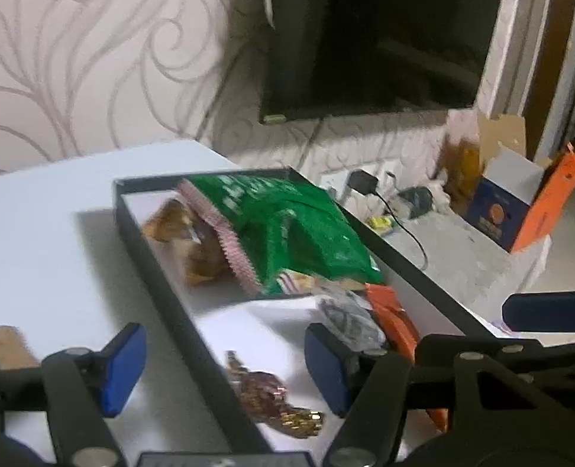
1. Give me the difference in range between the point at (0, 0) and the point at (88, 267), the first being farther. (in cm)
8.1
2. What's the distance between the point at (88, 267) and the point at (361, 84), in cm?
67.8
3. How far away from the viewer does the point at (111, 204) sit, in cm?
37.9
4. i need the depth for the point at (130, 415)
(in cm)
20.7
5. Next, the distance between the point at (111, 204) and the point at (30, 443). (in cm)
24.9
6. Measure the straight-line distance from the point at (75, 75) to the point at (0, 0). (in cm)
15.1
